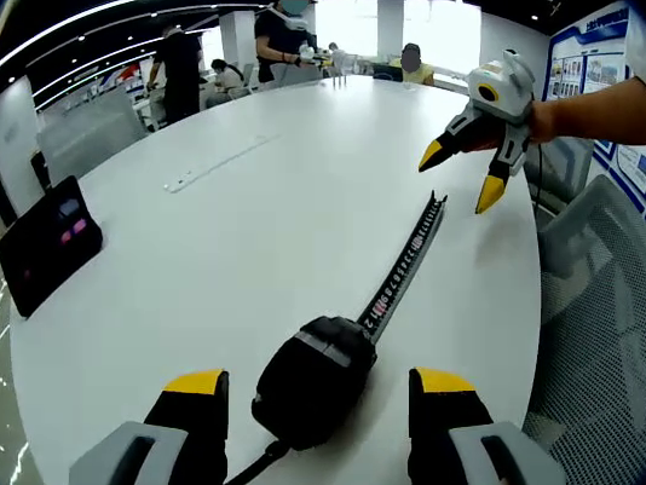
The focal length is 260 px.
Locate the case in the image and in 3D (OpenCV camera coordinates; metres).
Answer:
[316,377], at (-0.003, 0.065, 0.110)

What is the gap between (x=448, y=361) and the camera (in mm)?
193

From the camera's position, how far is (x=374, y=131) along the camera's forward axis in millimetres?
627

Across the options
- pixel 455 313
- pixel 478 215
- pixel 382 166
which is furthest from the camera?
pixel 382 166

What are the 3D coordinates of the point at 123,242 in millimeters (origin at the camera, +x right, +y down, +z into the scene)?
(-321, -4, 322)

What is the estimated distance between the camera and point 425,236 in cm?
29.8

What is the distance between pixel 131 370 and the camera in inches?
7.08

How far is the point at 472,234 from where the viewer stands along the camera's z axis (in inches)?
12.46

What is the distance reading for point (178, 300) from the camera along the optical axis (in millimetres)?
247

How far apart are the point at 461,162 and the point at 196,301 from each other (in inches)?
22.47

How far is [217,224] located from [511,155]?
39.5cm

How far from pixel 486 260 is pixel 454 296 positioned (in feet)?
0.28

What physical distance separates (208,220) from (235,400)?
0.26 metres

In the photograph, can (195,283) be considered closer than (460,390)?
No

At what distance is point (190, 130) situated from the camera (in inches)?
29.54

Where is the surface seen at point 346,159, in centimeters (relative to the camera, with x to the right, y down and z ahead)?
(4.6, -16.4, 48.4)

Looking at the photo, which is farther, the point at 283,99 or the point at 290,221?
the point at 283,99

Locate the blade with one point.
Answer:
(405, 269)

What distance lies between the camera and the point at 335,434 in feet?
0.51
